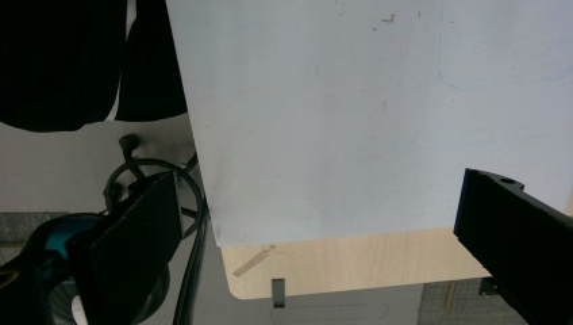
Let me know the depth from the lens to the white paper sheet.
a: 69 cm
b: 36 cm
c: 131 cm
b
